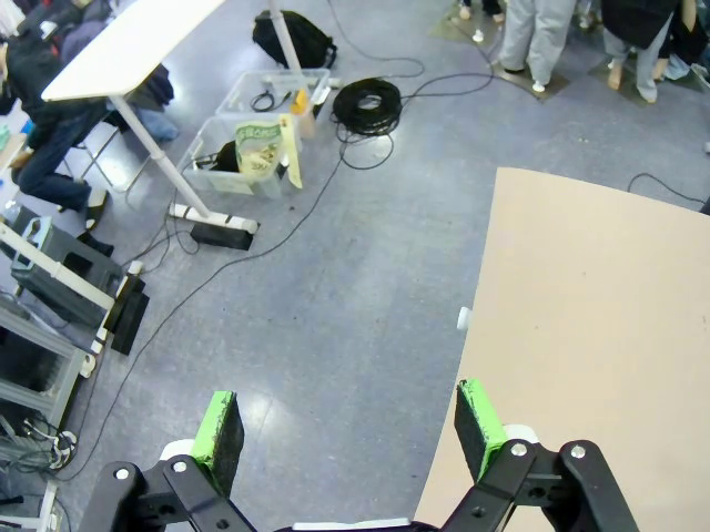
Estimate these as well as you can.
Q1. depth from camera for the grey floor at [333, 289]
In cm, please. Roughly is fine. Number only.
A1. 155

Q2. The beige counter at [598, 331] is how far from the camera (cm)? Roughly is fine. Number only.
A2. 40

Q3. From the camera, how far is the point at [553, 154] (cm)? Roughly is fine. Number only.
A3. 160

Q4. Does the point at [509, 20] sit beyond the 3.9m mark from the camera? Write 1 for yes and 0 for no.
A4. 0

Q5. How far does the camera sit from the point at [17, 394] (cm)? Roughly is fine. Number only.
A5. 127

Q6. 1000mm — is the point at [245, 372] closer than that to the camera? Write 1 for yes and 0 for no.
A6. 0

